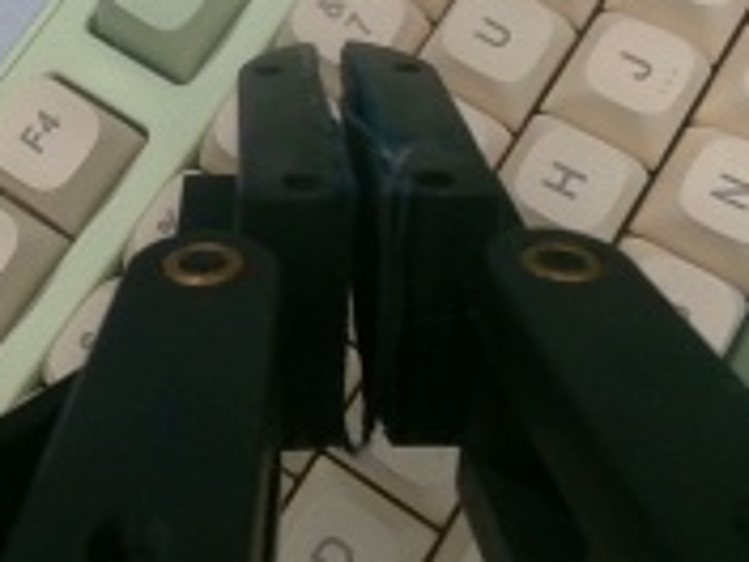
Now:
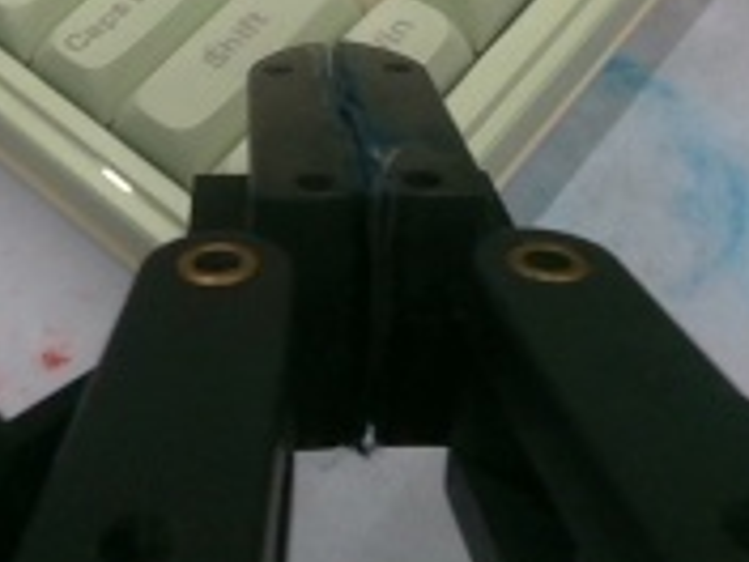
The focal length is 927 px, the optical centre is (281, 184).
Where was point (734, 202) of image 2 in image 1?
out of view
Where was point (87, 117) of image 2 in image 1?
out of view
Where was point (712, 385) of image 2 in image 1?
on the gripper
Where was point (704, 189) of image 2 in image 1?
out of view
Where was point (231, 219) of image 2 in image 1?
on the gripper
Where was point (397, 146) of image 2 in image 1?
on the gripper
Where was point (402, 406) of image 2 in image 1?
on the gripper
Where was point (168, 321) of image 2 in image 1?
on the gripper
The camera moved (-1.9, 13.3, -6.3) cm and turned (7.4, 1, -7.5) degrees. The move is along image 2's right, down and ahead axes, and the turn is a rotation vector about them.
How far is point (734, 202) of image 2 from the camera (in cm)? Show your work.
In image 1: out of view, so can't triangulate
Depth ≈ 15.3 cm
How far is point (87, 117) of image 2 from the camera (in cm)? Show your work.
In image 1: out of view, so can't triangulate
Depth ≈ 14.5 cm
